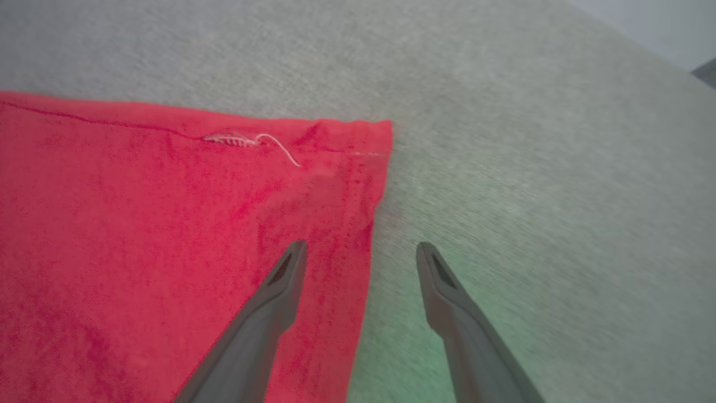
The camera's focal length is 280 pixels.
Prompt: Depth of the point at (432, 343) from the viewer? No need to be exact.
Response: Estimated at 13 cm.

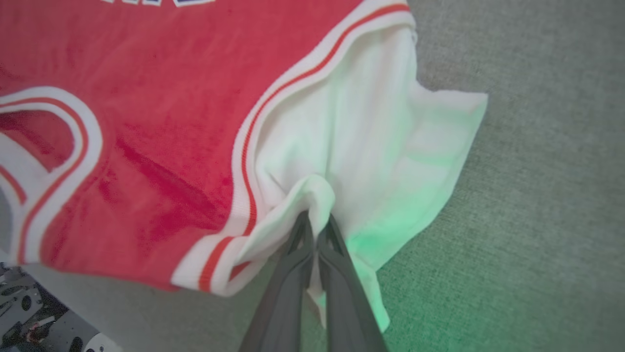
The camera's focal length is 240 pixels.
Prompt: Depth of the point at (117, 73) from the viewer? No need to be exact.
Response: Estimated at 13 cm.

